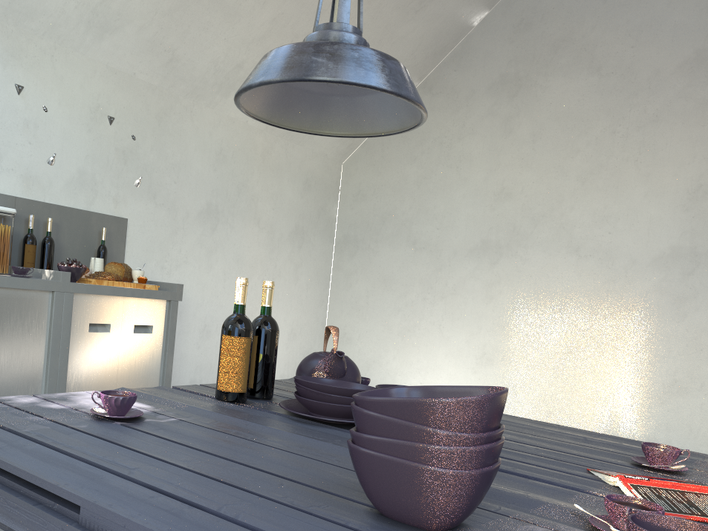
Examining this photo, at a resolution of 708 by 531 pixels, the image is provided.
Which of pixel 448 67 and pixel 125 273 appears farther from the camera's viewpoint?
pixel 448 67

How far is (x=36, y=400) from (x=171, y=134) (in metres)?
3.18

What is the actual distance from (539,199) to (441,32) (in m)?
1.52

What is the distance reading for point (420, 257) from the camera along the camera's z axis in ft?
18.5

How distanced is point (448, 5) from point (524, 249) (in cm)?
192

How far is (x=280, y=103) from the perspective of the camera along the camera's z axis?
1.63m

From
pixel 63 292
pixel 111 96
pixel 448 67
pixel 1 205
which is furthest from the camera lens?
pixel 448 67

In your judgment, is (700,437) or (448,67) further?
(448,67)

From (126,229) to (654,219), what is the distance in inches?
140

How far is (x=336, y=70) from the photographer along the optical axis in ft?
4.25

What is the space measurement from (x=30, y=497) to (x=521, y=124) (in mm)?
4954

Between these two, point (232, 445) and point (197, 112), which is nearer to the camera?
point (232, 445)

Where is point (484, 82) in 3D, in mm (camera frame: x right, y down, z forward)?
(1031, -1448, 5509)

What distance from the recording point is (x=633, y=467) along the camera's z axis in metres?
1.56

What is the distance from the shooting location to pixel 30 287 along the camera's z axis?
2.89 m

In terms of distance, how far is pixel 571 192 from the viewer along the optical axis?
507cm

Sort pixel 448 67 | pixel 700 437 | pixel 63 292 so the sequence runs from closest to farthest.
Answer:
pixel 63 292, pixel 700 437, pixel 448 67

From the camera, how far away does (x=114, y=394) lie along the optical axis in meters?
1.40

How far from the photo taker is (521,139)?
5305 millimetres

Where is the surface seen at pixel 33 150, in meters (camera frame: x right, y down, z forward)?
(-1.76, -0.64, 3.48)

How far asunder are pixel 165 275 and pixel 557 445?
3190mm

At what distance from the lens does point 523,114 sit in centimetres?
532

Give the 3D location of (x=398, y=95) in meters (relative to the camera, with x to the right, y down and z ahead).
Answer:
(0.09, -0.33, 1.34)
